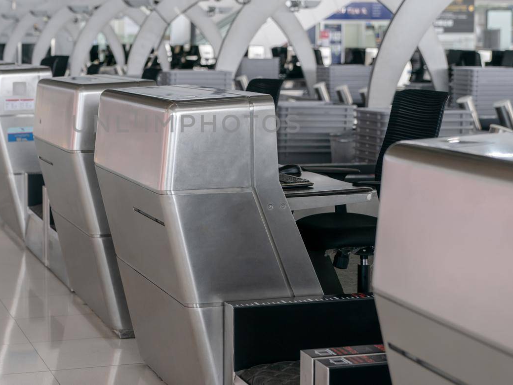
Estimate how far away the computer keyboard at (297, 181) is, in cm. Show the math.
Opposite edges: (279, 182), (312, 182)
Actual size ≈ 14.3 cm
Size in the image = 312 - 279 = 33 px
Focal length ≈ 830 px
Distance from the camera = focal length * actual size / size in the image = 830 * 14.3 / 33 = 359.7 cm
